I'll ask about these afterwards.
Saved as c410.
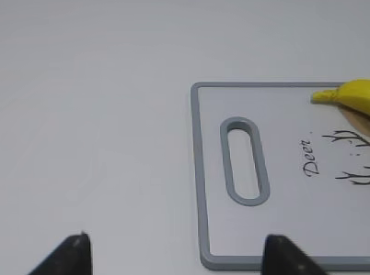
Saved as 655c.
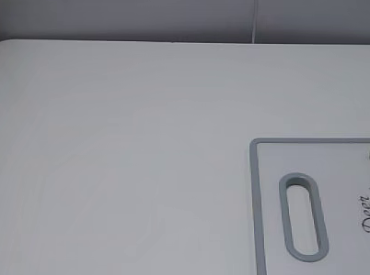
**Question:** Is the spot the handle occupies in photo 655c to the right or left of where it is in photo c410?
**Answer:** right

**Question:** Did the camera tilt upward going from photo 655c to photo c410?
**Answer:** no

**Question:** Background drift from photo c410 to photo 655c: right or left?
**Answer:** right

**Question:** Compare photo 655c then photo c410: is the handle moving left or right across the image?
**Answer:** left

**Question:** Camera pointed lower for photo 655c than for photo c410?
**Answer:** no

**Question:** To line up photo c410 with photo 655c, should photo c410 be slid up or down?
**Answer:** down

